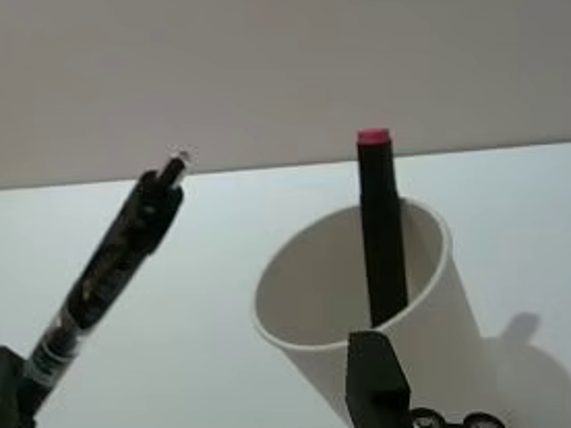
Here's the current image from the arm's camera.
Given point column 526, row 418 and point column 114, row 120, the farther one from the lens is point column 114, row 120.
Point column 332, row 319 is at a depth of three hundred ninety-one millimetres.
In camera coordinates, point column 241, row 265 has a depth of five hundred eighty-nine millimetres.
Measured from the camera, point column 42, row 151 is eight hundred four millimetres away.
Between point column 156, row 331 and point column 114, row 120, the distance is two hundred twenty-nine millimetres.
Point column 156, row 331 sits five hundred seventy-six millimetres from the camera.
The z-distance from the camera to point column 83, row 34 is six hundred fifty-two millimetres.
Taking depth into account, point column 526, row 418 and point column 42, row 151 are five hundred fifty-six millimetres apart.
